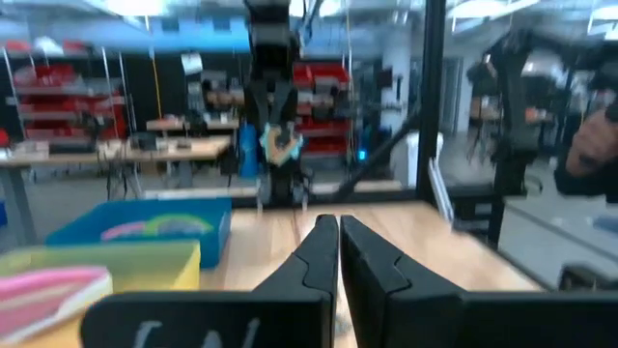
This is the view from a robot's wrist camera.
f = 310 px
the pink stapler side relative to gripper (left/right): left
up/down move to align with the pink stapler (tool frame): 7.7 inches down
